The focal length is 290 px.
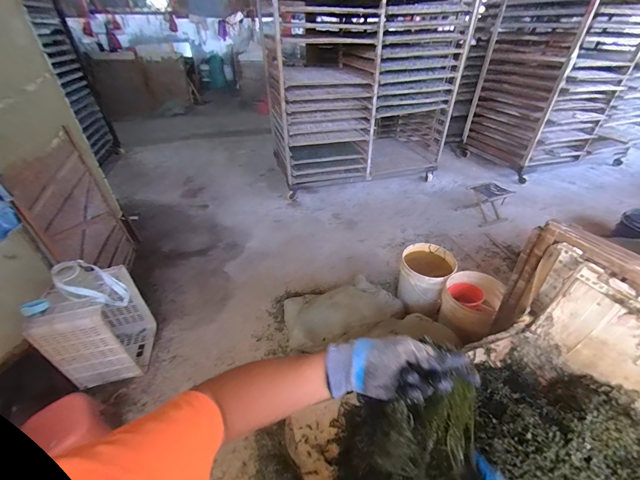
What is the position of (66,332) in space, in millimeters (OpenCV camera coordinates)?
(-985, 360, 1111)

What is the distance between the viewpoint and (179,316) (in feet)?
5.65

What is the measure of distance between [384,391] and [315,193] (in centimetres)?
267.1

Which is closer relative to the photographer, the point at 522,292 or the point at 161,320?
the point at 522,292

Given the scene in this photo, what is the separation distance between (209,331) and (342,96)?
2.28m

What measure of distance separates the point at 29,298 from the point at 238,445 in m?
1.01

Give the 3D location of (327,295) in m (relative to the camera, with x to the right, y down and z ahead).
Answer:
(0.044, 0.316, 1.623)

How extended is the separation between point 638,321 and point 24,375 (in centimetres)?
205.0

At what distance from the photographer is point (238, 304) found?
188.5cm

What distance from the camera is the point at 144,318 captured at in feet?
5.08

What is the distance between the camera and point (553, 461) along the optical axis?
514 millimetres

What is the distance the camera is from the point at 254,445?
122.3 cm

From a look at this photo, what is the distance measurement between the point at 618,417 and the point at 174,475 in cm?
86.8

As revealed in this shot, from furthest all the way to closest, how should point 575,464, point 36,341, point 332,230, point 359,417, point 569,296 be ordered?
point 332,230
point 36,341
point 569,296
point 359,417
point 575,464

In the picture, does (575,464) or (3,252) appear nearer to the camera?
(575,464)

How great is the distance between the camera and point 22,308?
1036 mm

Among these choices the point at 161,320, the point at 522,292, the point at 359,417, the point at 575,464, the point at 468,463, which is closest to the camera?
the point at 468,463

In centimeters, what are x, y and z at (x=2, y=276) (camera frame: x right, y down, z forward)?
(-113.8, 13.1, 102.8)

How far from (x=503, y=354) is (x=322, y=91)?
8.063 ft

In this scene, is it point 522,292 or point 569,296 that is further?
point 522,292

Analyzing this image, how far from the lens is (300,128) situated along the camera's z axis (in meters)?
2.75

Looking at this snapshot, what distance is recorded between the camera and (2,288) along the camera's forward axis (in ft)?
3.37

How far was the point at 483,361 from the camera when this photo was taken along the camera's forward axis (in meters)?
0.80
